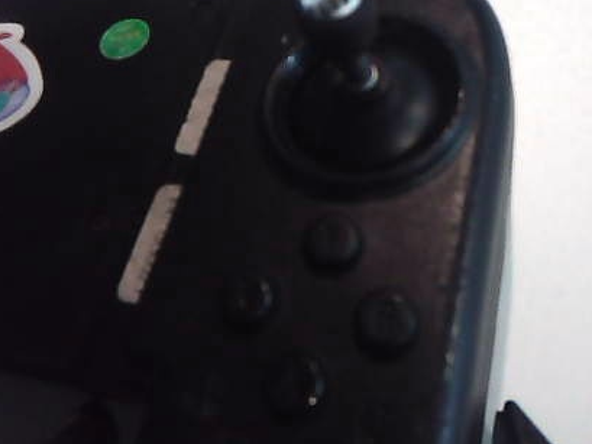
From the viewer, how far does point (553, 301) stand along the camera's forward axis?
11.4 cm

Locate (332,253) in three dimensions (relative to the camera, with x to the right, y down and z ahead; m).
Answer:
(0.004, 0.004, 0.081)

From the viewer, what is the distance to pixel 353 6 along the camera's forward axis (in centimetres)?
7.5

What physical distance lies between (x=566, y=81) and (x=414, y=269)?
0.070m

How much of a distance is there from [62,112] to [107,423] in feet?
0.156

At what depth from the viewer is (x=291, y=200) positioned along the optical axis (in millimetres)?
86

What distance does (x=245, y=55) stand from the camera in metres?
0.099

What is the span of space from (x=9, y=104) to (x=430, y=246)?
0.242ft

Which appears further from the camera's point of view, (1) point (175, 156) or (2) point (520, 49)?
(2) point (520, 49)

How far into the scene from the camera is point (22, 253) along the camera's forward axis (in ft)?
0.327

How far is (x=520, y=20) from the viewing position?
0.133m

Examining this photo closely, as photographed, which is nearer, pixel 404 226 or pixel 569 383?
pixel 404 226

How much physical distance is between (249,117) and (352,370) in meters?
0.038

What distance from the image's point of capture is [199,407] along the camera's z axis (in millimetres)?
81

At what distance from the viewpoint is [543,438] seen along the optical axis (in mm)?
87

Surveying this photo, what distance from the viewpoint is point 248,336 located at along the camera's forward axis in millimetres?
82

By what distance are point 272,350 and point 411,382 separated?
0.056 feet

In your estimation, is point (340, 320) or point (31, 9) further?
point (31, 9)

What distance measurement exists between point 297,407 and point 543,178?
7.1 centimetres

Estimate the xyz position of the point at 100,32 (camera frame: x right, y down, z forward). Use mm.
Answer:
(-32, -32, 112)

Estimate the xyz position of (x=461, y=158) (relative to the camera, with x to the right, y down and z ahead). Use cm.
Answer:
(2.1, -0.8, 8.3)
